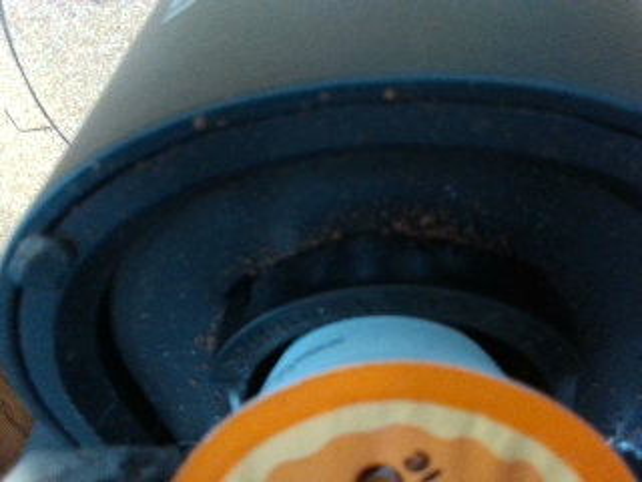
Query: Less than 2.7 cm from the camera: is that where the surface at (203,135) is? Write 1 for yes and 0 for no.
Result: 0
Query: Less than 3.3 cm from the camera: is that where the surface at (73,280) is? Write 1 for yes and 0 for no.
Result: 0
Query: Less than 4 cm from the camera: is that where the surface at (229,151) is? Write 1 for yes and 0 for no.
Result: 0
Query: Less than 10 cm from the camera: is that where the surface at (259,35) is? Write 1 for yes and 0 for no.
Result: 1
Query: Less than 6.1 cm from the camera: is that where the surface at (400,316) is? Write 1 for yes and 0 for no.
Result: 0
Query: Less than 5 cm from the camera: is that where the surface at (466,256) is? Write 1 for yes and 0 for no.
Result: 0
